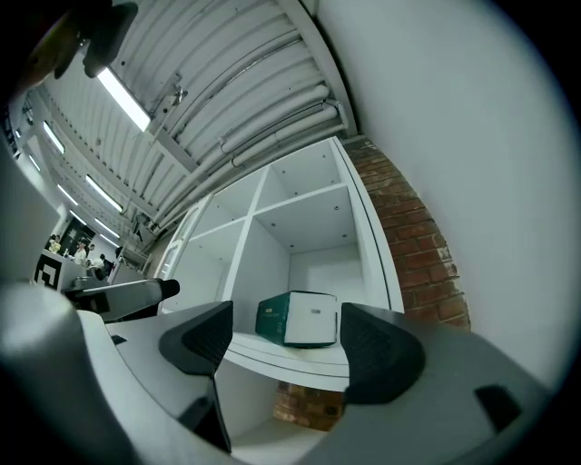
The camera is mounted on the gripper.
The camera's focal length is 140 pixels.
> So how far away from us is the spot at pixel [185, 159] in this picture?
roughly 145.8 cm
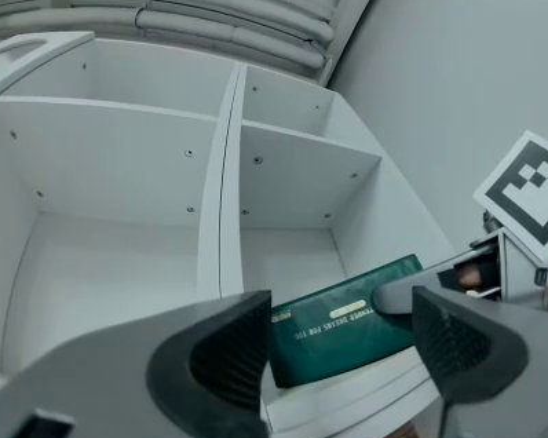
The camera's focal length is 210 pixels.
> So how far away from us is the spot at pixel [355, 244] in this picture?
roughly 42.5 cm
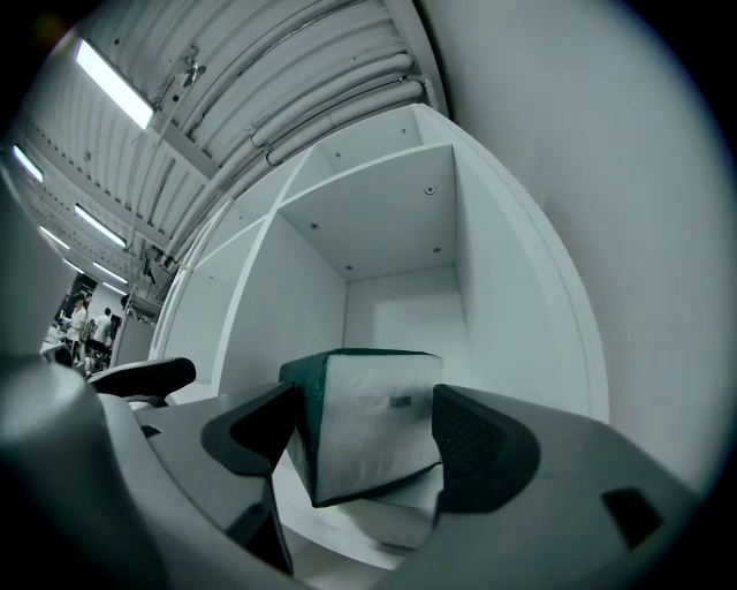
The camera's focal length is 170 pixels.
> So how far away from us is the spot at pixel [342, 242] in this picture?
roughly 30.9 cm
